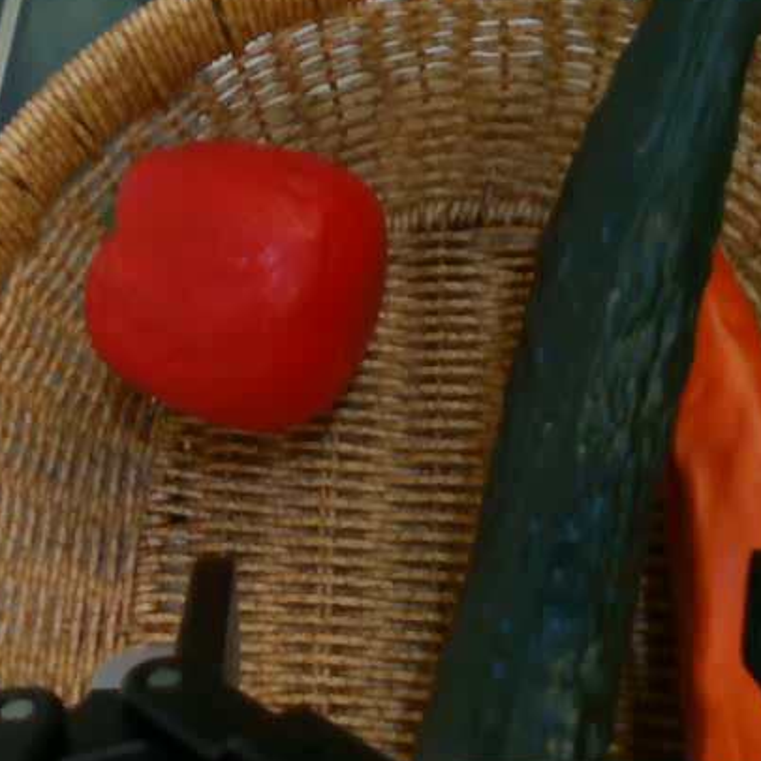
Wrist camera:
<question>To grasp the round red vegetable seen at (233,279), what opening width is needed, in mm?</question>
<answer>about 69mm</answer>
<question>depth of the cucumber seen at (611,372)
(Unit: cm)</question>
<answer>about 22.4cm</answer>
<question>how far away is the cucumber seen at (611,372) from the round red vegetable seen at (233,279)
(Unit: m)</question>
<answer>about 0.085m</answer>
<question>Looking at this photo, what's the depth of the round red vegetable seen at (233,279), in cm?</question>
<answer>about 25.7cm</answer>
